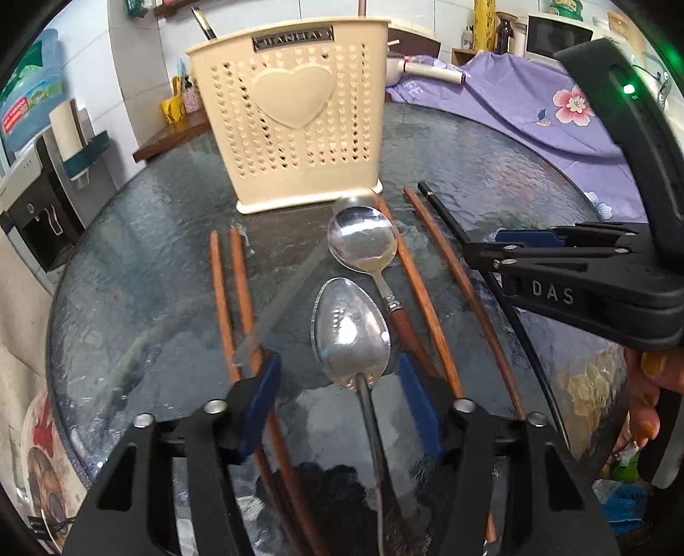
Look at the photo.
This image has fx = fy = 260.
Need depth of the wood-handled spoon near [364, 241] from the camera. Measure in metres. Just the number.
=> 0.160
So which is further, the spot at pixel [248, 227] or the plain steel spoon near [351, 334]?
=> spot at pixel [248, 227]
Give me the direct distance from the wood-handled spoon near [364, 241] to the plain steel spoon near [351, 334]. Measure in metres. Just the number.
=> 0.067
